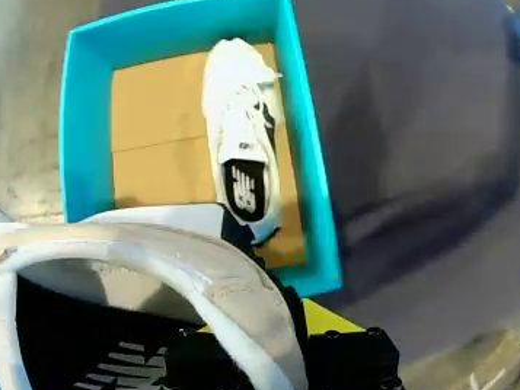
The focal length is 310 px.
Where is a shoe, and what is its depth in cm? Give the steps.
Pixel: (242, 106)
Edges: (209, 141), (274, 141)
Size in the image = 274 - 209 = 65 px
Real size ~ 7.8 cm
Depth = focal length * real size / size in the image = 310 * 7.8 / 65 = 37.2 cm
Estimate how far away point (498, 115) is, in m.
0.518
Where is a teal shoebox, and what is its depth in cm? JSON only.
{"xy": [150, 34], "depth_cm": 37.3}
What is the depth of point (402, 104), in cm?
49.2
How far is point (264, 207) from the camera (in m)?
0.402
